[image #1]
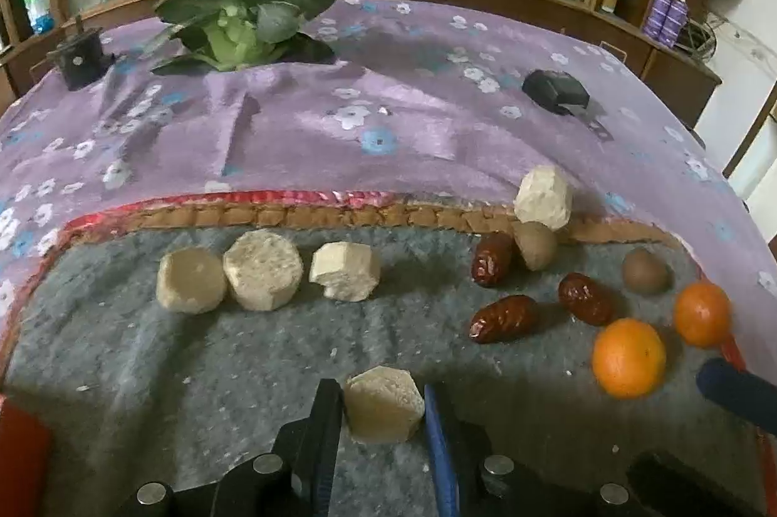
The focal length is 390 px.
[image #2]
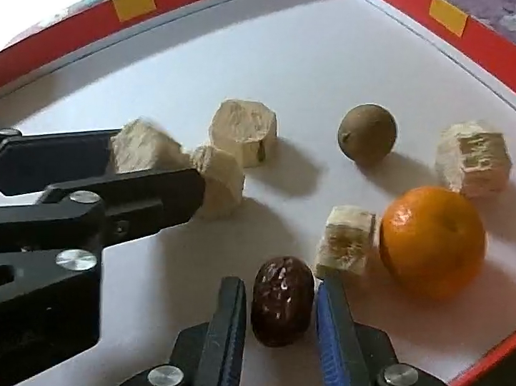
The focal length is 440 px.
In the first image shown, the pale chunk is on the left.
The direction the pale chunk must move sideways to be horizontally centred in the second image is left.
